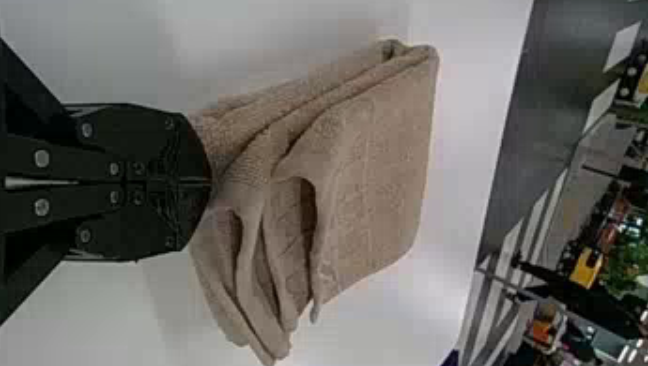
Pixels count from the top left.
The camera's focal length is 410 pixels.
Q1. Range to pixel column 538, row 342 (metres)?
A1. About 7.966 metres from the camera.

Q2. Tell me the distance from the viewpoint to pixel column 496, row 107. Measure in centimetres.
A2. Estimated at 54.6 centimetres.

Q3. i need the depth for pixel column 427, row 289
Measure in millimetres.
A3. Approximately 603 millimetres.

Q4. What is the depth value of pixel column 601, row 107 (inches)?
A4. Its depth is about 258.1 inches.

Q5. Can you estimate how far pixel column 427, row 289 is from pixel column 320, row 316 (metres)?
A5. roughly 0.242 metres

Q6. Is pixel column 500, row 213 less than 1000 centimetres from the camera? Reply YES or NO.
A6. YES

